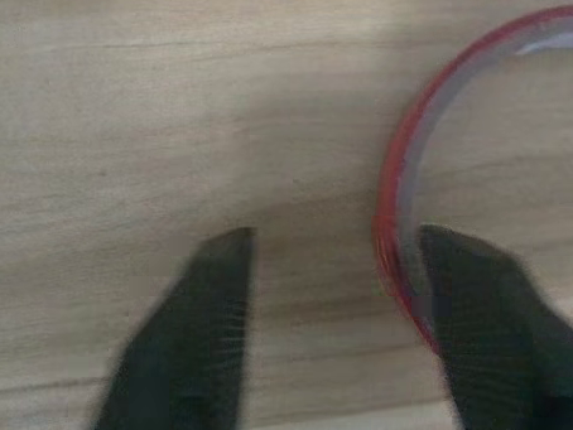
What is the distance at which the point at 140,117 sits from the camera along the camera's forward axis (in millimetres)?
108

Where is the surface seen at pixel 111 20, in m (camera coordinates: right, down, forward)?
(-0.039, -0.043, 0.107)

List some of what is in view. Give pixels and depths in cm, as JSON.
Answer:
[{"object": "red tape", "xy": [543, 196], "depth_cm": 11.3}]

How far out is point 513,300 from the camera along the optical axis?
0.236 ft

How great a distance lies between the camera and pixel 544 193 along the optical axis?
0.113 meters

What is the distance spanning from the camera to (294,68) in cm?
11.0

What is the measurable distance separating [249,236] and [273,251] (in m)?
0.021

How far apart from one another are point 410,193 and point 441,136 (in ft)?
0.054

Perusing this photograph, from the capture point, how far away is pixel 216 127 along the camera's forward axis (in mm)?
109

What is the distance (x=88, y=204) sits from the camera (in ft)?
0.353

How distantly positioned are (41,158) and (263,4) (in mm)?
60

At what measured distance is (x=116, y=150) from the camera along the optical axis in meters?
0.108

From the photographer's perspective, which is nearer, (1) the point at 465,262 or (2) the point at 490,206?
(1) the point at 465,262

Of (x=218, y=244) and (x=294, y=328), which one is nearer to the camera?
(x=218, y=244)

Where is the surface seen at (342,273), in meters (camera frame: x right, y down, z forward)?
(0.012, 0.012, 0.108)

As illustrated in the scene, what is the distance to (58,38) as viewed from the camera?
107 millimetres

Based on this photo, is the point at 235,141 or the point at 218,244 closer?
the point at 218,244
